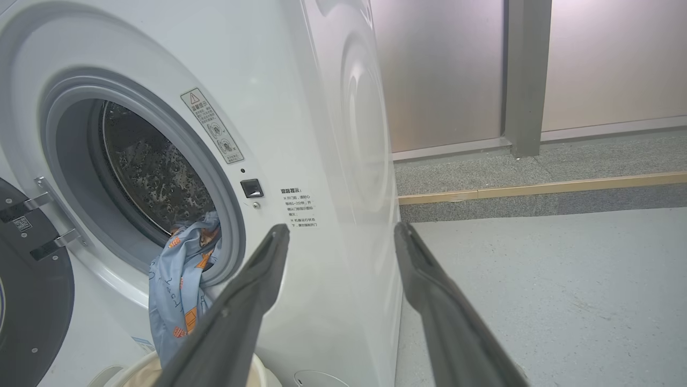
Give me the range from the camera to the spot at column 474, row 71.

~1.066m.

Give me the range from the camera to the spot at column 88, row 245.

~0.476m.

Give me the range from the camera to the spot at column 219, row 238.

~0.469m.

Give me the range from the camera to the spot at column 349, row 217.

~0.318m.

Give me the range from the camera to the spot at column 379, row 356.

~0.405m.

Give me the range from the camera to the spot at column 144, row 88.

~0.283m.

Estimate the distance between the camera and the spot at column 352, row 190.

~0.336m.

Estimate, in the real 3D scene, the distance from the spot at column 349, row 217 to the spot at column 474, row 71.

~1.059m.

